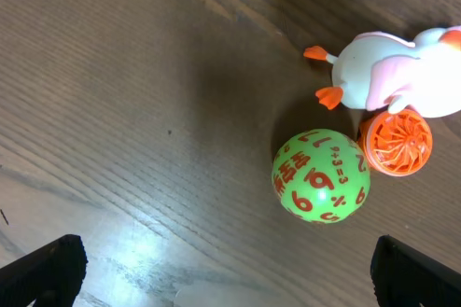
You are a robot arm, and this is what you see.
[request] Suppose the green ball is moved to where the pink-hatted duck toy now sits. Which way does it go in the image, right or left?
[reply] right
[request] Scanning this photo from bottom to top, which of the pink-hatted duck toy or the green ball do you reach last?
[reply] the pink-hatted duck toy
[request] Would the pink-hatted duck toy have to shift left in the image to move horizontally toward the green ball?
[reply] yes
